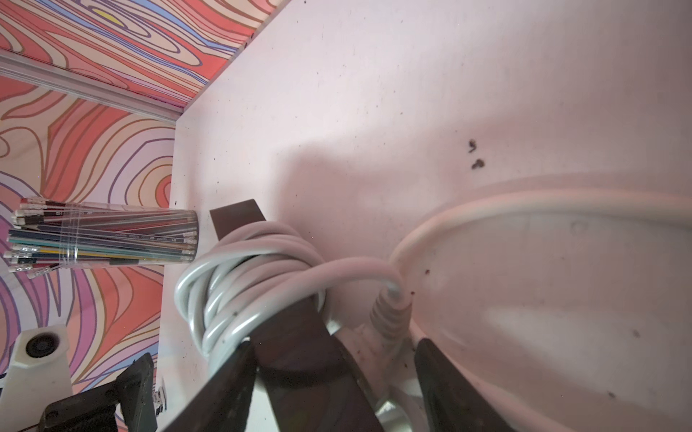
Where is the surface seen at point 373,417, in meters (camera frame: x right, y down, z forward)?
(0.013, 0.061, 0.079)

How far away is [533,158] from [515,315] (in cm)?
5.5

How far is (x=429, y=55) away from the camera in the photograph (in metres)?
0.12

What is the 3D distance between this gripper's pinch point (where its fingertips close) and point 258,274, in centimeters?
4.9

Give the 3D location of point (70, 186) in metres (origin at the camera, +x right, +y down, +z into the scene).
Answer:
(-0.555, -0.058, 0.509)

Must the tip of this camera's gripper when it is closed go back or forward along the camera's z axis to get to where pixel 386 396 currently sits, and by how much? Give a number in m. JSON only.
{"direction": "forward", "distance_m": 0.022}

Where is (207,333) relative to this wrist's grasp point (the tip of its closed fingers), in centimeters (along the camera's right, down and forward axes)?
(-5.9, 0.1, 1.7)

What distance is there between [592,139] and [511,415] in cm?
9.2

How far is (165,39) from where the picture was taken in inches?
14.11

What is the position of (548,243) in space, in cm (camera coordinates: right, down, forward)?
(7.5, 0.9, 8.5)

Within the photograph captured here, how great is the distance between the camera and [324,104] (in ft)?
0.58

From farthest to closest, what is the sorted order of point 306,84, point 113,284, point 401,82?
point 113,284
point 306,84
point 401,82

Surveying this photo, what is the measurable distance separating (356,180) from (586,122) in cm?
9.9

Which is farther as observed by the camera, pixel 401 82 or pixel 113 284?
pixel 113 284

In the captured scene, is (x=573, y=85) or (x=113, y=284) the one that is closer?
(x=573, y=85)

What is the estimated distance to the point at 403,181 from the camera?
0.418 feet

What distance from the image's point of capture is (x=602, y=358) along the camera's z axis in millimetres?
74

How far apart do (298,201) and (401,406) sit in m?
0.14

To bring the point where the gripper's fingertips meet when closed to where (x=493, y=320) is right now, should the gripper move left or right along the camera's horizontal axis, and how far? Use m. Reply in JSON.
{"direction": "right", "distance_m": 0.062}

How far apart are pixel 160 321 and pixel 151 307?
6.8 centimetres

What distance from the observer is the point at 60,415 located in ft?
0.72

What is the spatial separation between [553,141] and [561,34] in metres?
0.04

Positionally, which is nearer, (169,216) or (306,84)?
(306,84)

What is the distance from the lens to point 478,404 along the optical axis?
63 mm

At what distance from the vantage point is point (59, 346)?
0.25 m

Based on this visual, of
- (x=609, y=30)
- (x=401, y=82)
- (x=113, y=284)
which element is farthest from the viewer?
(x=113, y=284)

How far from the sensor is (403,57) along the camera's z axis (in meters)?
0.13
